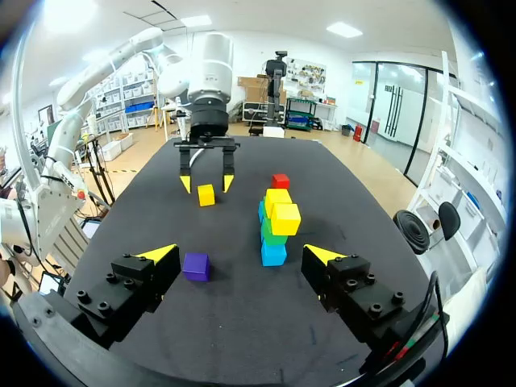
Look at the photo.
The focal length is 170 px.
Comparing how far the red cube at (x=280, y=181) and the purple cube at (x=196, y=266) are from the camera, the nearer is the purple cube.
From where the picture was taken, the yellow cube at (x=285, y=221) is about nineteen centimetres away.
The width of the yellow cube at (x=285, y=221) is three centimetres.
